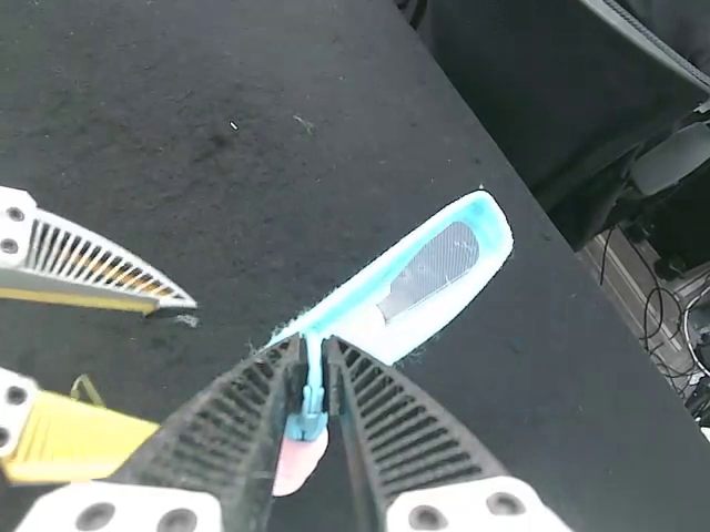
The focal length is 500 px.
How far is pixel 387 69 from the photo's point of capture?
0.521 meters

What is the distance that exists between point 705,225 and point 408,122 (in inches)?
47.81

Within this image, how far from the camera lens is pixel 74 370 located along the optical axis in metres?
0.321

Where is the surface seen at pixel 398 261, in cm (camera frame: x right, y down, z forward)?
(1.7, 0.0, 16.5)

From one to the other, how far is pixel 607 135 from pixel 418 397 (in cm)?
63.2

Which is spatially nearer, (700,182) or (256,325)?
(256,325)

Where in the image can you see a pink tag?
(295, 467)

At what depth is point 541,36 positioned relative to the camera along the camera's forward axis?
600mm

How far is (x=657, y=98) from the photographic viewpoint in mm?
556

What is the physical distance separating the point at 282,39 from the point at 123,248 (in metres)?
0.263

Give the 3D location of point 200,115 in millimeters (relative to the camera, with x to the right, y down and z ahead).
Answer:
(-126, -123, 432)

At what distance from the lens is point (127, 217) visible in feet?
1.227

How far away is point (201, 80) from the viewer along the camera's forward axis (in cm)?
44.8

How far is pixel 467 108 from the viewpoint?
1.754 ft

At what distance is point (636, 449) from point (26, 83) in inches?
22.77

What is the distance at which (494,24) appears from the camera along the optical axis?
632mm

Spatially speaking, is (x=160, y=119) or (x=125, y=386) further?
(x=160, y=119)

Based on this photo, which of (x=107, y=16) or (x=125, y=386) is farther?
(x=107, y=16)
